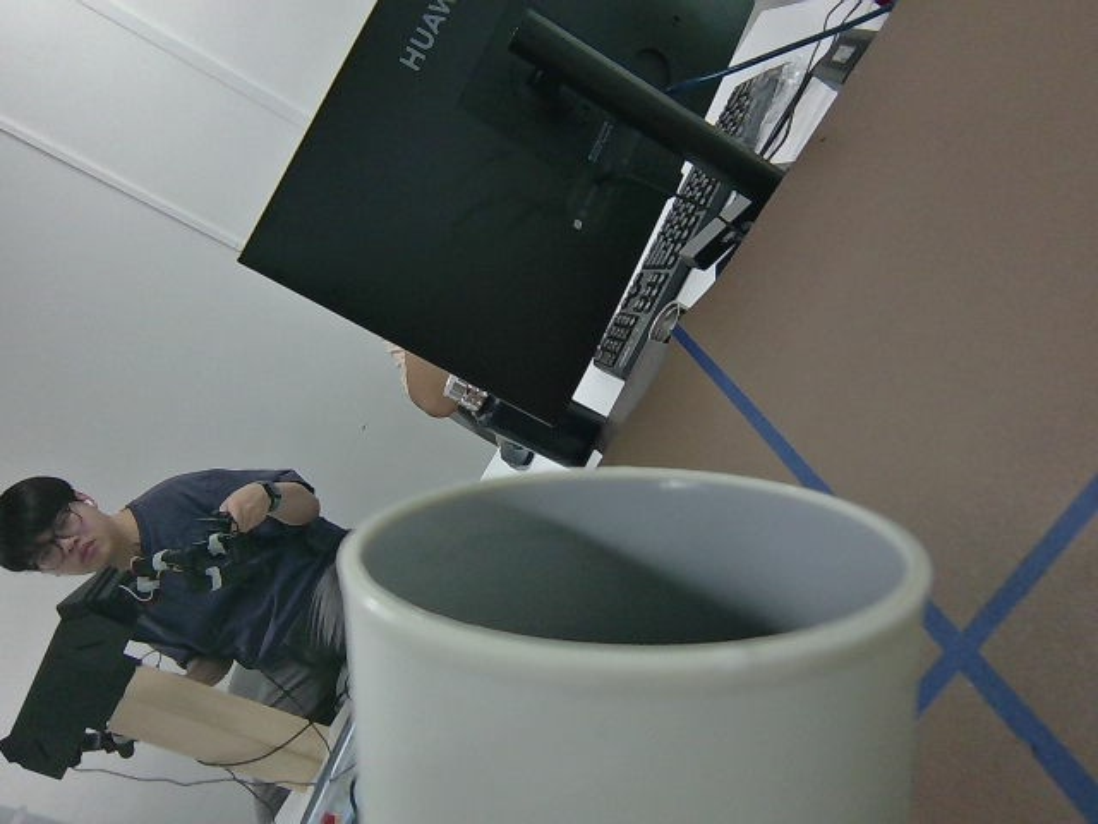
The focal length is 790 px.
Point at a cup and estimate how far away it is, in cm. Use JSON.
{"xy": [501, 711], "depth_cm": 8.8}
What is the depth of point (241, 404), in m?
2.611
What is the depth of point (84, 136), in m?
2.285
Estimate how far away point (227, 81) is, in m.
2.283
